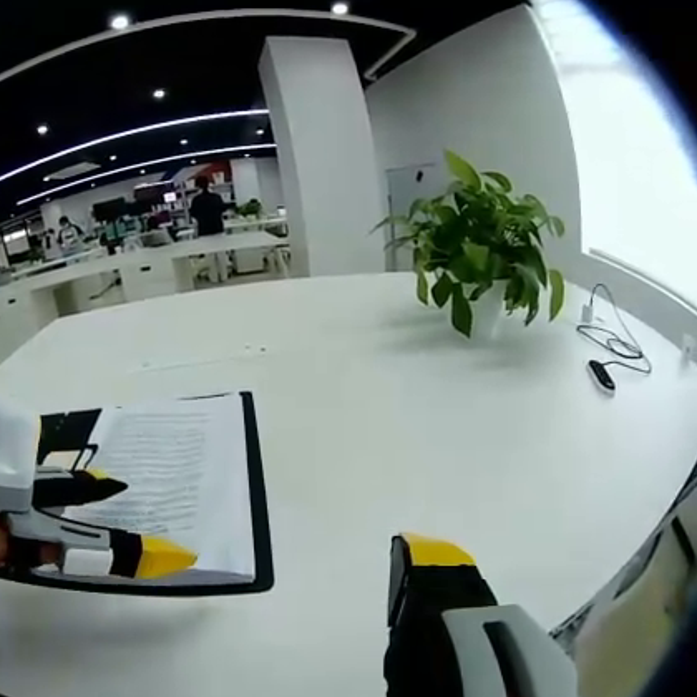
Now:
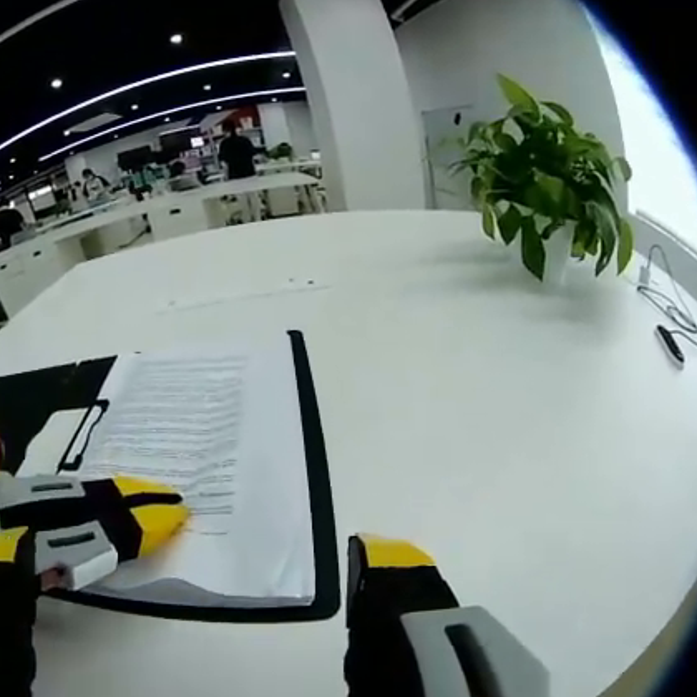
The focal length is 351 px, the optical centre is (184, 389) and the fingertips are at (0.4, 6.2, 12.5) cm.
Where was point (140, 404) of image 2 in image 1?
[122, 447]
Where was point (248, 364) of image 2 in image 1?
[208, 418]
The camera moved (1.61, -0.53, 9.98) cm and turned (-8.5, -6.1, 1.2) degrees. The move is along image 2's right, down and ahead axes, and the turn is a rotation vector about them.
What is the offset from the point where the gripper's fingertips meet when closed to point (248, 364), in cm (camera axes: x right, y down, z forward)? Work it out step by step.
In image 1: (208, 418)
Lens distortion: small
Corrected for the turn = (208, 418) rotated by (8.5, 6.1, -1.2) degrees = (246, 365)
Parallax in x = 246 - 248 = -2 px, too small to triangulate
Depth by eye: about 35.5 cm
Right of the camera = (x - centre x) * depth / focal length = (248 - 184) * 35.5 / 351 = 6.5 cm
Down from the camera = (y - centre y) * depth / focal length = (364 - 389) * 35.5 / 351 = -2.5 cm
From the fingertips = (right, down, depth) - fingertips = (6.5, -2.5, 35.5) - (0.4, 6.2, 12.5) = (6.1, -8.7, 23.0) cm
Between the fingers? no
